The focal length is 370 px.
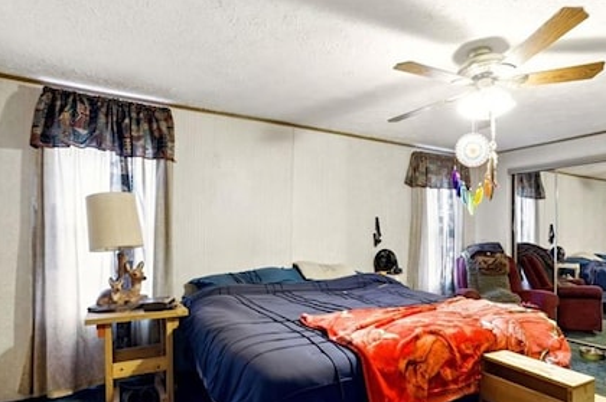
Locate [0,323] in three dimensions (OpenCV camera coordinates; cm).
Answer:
(-212, 87, 261)

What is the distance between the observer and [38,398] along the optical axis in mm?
2614

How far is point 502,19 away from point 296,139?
231 cm

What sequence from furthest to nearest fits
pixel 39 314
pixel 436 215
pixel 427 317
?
pixel 436 215 > pixel 39 314 > pixel 427 317

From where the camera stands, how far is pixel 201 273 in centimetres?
335

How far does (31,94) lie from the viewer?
2853mm

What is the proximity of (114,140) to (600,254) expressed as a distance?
17.2ft

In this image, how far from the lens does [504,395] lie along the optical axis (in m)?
1.68

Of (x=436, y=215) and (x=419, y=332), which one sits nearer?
(x=419, y=332)

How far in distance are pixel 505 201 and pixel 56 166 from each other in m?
5.02

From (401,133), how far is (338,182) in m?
0.91

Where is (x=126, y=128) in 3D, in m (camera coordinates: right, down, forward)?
(-1.38, -0.55, 3.02)

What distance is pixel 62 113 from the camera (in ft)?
9.28

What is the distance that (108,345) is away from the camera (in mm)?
2316

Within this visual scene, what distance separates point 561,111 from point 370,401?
3.20m

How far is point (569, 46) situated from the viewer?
2.17m

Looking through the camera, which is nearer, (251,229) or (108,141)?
(108,141)

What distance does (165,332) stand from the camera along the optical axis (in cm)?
250

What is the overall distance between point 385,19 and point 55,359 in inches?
123

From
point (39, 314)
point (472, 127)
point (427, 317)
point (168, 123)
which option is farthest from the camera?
point (472, 127)

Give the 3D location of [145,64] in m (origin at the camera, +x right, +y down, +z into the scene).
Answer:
(-1.03, -0.89, 2.57)

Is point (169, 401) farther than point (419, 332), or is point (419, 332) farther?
point (169, 401)

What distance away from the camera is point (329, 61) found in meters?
2.47
